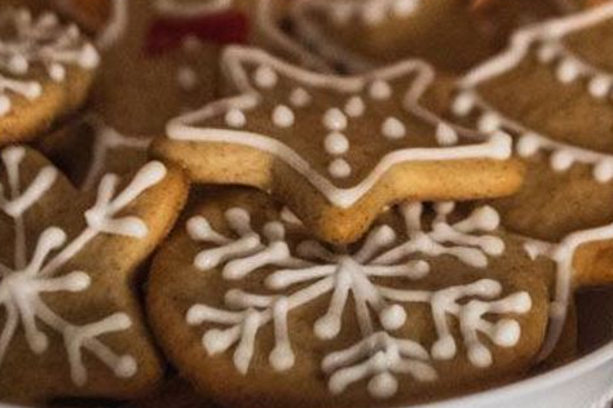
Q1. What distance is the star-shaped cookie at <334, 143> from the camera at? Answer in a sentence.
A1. The depth is 41.5 cm.

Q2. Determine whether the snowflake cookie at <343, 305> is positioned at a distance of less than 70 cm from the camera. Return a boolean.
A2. true

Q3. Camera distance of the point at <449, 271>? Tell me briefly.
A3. 41.0 cm from the camera.

